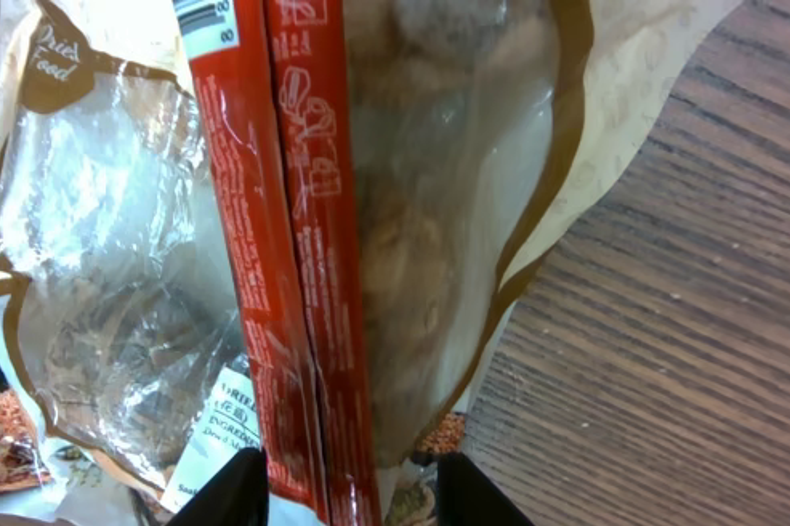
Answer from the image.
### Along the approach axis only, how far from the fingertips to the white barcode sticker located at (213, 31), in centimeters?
Still 0.8 cm.

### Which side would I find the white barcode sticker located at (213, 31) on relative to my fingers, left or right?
The white barcode sticker located at (213, 31)? left.

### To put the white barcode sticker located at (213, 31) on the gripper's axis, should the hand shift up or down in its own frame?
You'd move up.

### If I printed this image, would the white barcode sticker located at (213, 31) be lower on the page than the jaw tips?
No.

